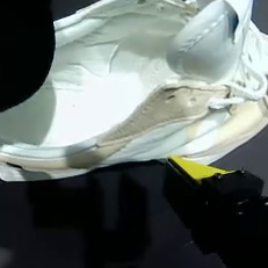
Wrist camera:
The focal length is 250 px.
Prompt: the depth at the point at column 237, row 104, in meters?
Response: About 0.16 meters.

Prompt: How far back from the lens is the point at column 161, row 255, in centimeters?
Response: 20 centimeters from the camera.

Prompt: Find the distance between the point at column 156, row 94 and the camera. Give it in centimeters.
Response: It's about 10 centimeters away.

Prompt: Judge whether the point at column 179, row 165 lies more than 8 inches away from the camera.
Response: no

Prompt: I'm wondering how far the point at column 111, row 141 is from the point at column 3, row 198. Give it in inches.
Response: Estimated: 5 inches.

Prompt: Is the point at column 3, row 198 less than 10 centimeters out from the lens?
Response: no

